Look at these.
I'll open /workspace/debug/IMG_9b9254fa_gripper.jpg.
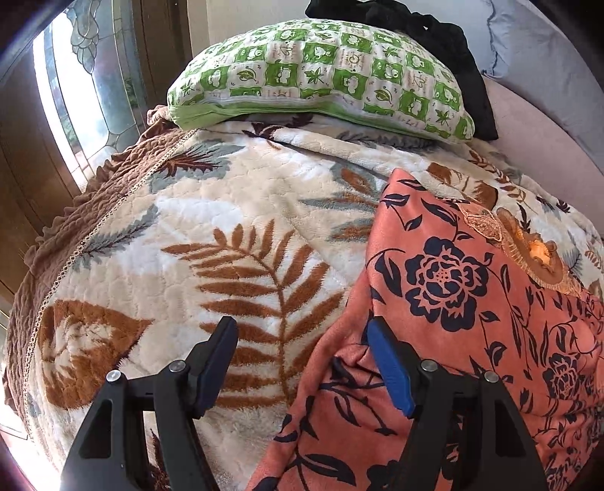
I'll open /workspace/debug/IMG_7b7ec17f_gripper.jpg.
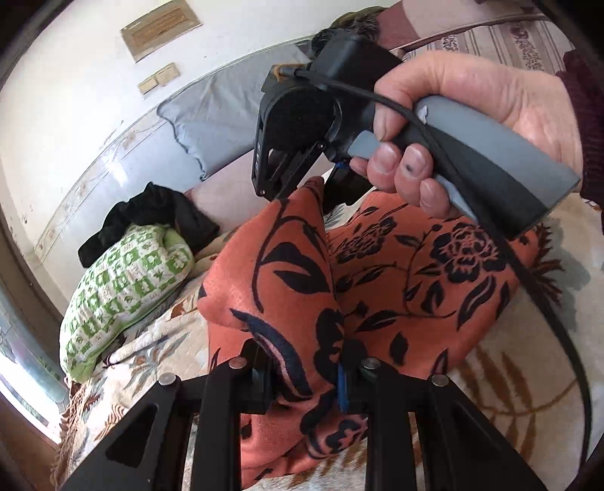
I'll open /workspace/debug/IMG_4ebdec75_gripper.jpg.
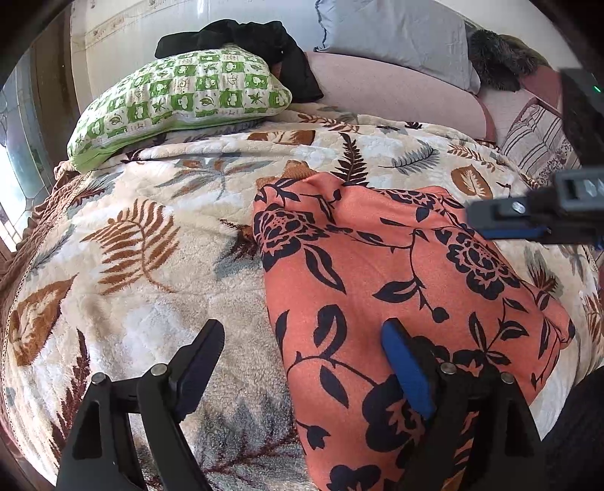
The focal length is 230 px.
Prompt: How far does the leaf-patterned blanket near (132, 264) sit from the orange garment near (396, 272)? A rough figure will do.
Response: 0.23 meters

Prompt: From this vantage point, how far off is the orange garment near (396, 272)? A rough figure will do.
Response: 0.13 meters

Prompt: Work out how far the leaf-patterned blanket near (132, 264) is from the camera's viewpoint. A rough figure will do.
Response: 0.19 meters

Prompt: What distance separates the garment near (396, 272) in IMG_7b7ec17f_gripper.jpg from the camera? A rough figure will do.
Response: 0.18 meters

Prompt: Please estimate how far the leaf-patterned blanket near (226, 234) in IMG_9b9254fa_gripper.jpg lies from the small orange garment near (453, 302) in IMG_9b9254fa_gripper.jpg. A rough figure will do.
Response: 0.19 meters

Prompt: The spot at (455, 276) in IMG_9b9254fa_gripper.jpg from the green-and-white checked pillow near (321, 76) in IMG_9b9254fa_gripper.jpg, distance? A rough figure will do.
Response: 0.29 meters

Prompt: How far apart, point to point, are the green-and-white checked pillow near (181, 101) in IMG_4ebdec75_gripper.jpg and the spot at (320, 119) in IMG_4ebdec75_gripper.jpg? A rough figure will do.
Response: 0.32 meters

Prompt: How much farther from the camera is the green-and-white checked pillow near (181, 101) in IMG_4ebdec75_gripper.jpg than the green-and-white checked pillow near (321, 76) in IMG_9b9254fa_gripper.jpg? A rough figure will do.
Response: 0.08 meters

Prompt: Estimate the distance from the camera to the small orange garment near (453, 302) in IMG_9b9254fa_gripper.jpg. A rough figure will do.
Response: 0.13 meters

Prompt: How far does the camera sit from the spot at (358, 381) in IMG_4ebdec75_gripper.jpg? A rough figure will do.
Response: 0.09 meters

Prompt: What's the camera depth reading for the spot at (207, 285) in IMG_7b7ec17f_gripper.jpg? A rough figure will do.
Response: 0.09 meters

